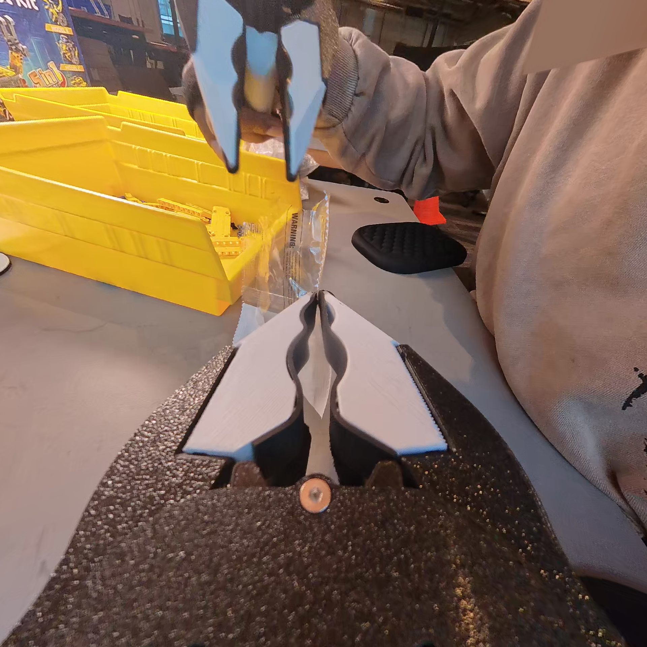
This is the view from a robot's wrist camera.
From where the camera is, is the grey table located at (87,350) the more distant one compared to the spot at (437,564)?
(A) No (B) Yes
(B)
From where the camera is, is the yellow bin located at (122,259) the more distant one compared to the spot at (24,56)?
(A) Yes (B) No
(B)
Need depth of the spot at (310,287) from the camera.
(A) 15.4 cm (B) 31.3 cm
(A)
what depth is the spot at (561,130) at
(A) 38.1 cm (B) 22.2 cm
(B)
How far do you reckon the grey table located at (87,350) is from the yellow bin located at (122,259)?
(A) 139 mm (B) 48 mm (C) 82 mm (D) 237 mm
(C)
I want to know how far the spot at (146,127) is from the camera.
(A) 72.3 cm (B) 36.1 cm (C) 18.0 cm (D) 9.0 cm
(B)
